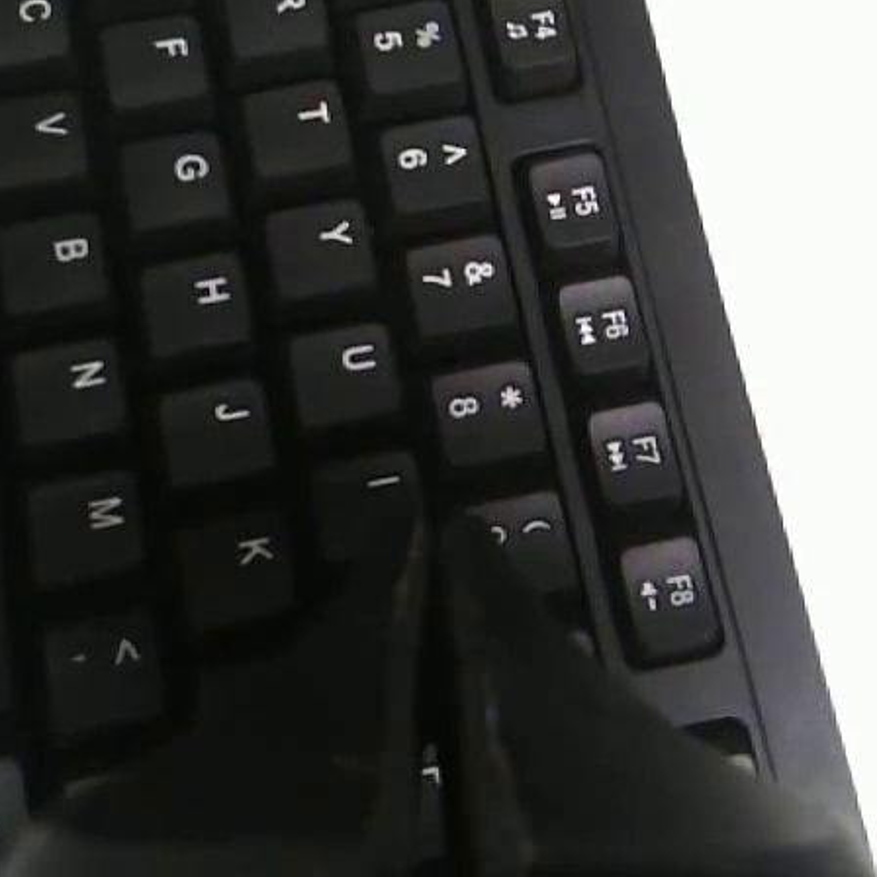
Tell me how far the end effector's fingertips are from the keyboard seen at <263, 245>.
2.4 in
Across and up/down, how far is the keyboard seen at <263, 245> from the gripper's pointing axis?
left by 1.0 in / up by 1.6 in
